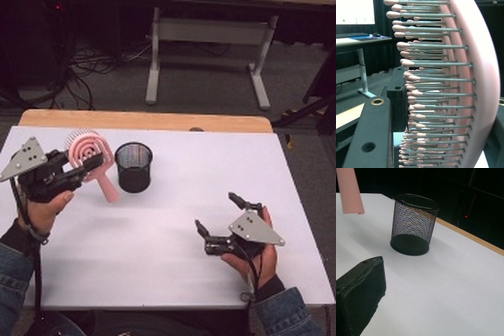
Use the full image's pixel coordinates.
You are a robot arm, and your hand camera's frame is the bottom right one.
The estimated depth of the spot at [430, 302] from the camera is 21 cm.
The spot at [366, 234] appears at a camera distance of 34 cm.
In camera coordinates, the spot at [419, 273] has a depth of 26 cm.
